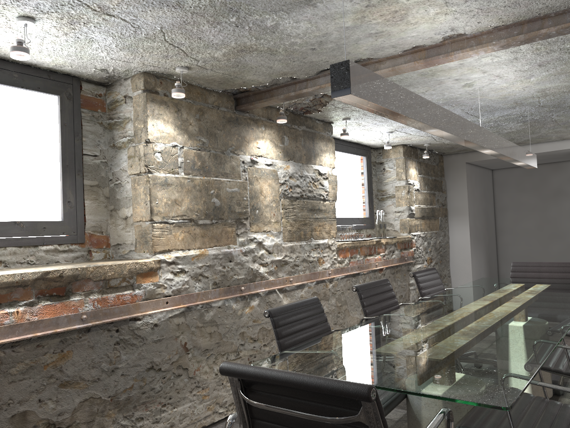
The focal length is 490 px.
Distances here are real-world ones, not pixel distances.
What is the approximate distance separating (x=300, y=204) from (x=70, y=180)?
5.90 ft

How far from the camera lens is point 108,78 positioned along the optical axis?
9.79ft

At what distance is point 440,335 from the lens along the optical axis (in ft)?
7.17

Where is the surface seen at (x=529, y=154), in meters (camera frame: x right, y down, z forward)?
(1.91, -0.46, 3.86)

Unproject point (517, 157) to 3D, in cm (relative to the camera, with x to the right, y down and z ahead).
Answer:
(165, -40, 351)

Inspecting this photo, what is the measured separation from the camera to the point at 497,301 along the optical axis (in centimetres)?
304

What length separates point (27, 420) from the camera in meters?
2.19

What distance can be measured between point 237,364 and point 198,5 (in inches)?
58.0

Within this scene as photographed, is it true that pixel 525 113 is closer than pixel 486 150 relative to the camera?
No

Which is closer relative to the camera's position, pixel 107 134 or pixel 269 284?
pixel 107 134

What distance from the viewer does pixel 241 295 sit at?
10.7 feet

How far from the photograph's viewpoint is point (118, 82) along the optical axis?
2970mm

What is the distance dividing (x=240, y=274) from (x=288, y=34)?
1.64 metres

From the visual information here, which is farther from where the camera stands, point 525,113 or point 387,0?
point 525,113

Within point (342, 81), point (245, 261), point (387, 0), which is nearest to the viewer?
point (342, 81)

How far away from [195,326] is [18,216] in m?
1.17

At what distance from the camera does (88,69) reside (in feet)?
9.06

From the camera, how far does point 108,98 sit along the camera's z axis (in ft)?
9.87

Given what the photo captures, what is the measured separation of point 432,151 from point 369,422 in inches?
227

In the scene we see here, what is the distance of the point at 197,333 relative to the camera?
9.92ft

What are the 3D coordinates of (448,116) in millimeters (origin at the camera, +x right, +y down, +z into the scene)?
(781, -463, 2351)

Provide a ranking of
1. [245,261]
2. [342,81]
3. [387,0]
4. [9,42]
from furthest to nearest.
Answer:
[245,261]
[9,42]
[387,0]
[342,81]

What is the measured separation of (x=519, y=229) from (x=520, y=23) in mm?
5843
